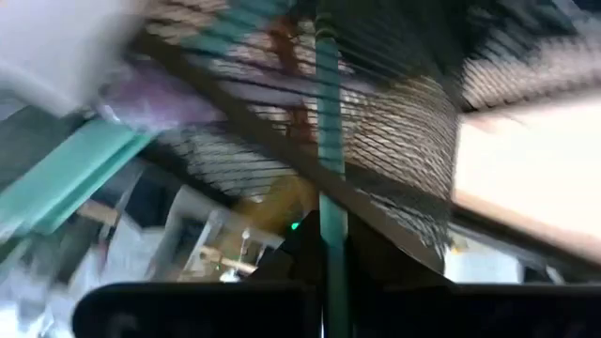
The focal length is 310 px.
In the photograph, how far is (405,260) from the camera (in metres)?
0.07

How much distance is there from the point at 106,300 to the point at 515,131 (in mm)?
190

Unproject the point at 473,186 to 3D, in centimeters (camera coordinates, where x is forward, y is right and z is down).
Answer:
(22.4, 12.7, 1.1)

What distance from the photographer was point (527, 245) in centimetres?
27.1

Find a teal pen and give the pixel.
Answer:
(333, 223)

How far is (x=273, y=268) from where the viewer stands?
0.212 feet

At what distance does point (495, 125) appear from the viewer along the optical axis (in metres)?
0.16

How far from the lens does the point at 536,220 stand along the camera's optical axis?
241 millimetres

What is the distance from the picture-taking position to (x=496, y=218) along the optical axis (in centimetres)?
25.8

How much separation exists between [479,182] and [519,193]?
0.096 ft

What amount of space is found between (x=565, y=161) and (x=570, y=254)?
0.16 m

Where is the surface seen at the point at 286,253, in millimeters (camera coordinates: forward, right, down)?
(71, -4, 19)

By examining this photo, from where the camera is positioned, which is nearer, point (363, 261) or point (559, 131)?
point (363, 261)

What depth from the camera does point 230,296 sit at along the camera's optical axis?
3.4 centimetres

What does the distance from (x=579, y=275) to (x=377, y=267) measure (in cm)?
30.8

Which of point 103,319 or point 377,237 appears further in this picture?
point 377,237

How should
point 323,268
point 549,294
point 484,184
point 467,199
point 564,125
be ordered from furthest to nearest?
point 467,199
point 484,184
point 564,125
point 323,268
point 549,294

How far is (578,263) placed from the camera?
0.881ft
